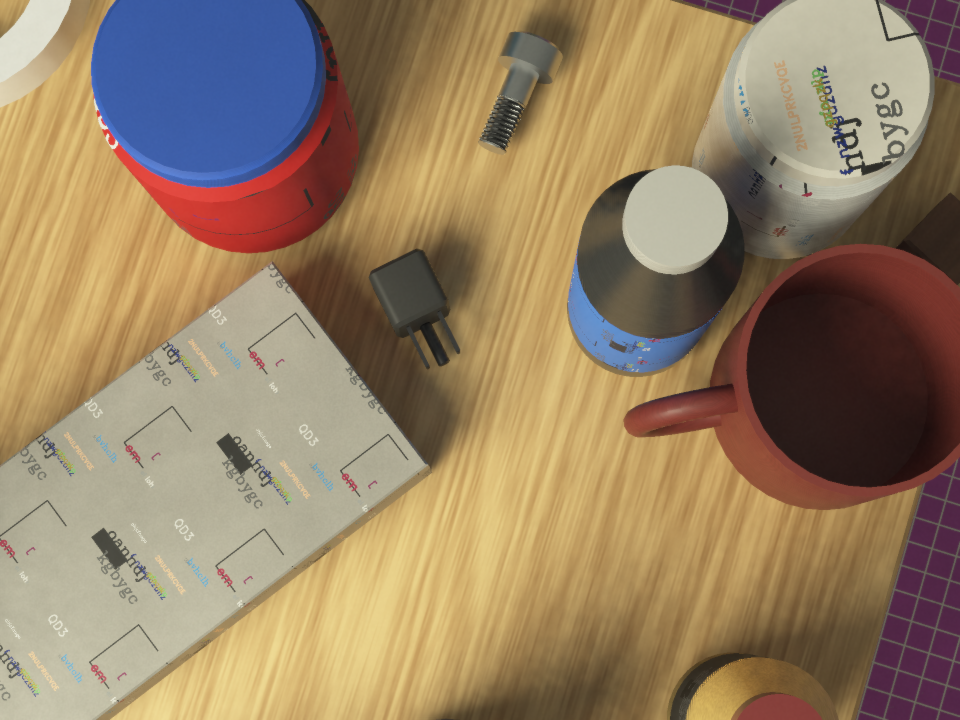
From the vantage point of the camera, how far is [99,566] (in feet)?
2.152

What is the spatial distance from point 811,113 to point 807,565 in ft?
0.624

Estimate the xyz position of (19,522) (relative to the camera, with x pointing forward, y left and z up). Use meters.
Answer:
(0.659, 0.164, -0.058)

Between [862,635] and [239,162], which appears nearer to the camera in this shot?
[239,162]

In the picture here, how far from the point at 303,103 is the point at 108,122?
64 mm

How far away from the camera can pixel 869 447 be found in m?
0.692

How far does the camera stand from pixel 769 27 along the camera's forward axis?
1.920 ft

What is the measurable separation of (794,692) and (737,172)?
0.172 meters

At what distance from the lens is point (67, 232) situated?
2.335 ft

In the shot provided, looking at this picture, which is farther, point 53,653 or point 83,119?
point 83,119

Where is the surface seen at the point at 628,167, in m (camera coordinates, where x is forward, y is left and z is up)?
(0.712, -0.057, 0.074)

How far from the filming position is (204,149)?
597 mm

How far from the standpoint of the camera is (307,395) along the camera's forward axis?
0.663 metres

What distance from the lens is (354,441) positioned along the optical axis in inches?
26.01

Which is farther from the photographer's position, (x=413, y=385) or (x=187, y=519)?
(x=413, y=385)

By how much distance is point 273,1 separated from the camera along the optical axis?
60.3 cm

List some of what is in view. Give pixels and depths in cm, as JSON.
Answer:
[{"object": "jar", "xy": [228, 115], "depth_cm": 59.8}, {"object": "mug", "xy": [833, 381], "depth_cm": 69.6}]

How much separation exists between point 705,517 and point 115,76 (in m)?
0.270
